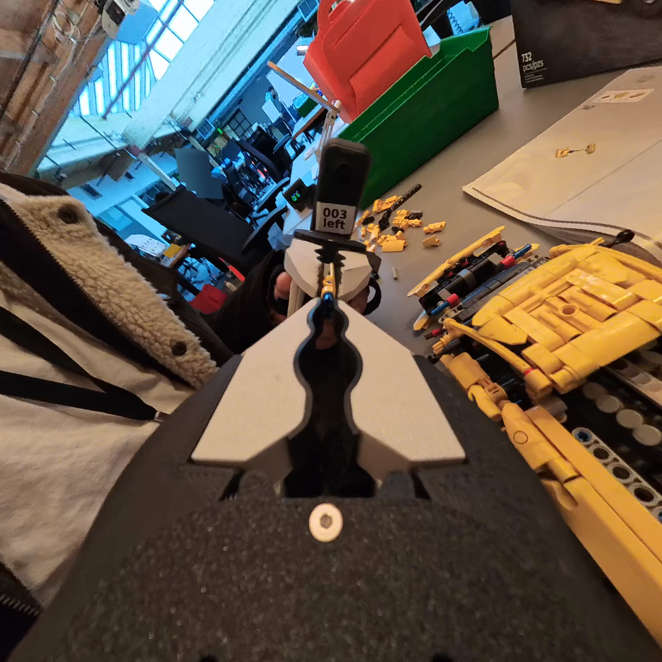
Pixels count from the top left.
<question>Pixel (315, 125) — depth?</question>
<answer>Roughly 269.2 cm</answer>
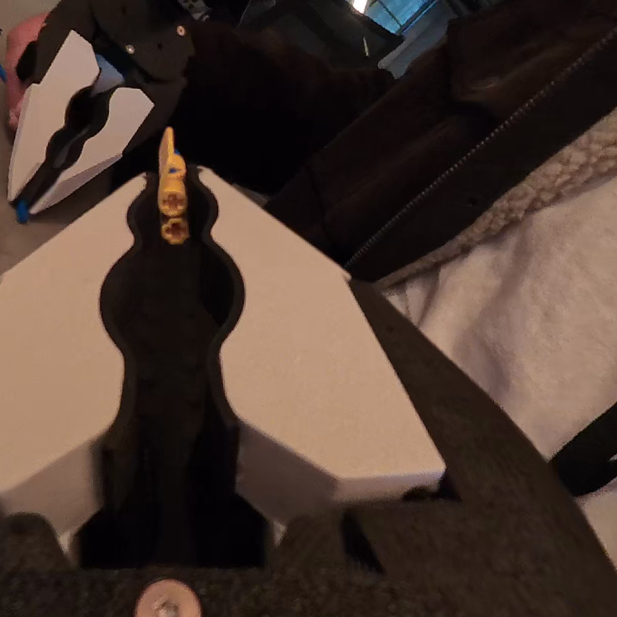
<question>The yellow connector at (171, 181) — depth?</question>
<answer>Roughly 12.3 cm</answer>
